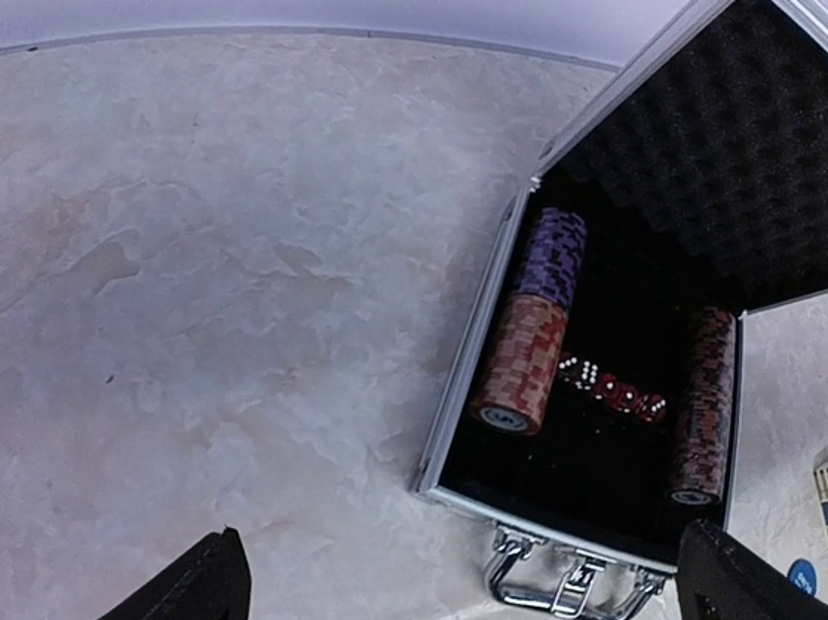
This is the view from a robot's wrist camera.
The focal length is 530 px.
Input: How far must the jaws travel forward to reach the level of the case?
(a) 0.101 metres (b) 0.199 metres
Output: b
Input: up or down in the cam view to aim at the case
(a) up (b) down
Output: a
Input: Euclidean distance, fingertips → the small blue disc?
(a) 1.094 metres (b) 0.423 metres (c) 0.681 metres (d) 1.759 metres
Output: b
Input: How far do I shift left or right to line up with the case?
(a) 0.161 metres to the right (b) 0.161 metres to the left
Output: a
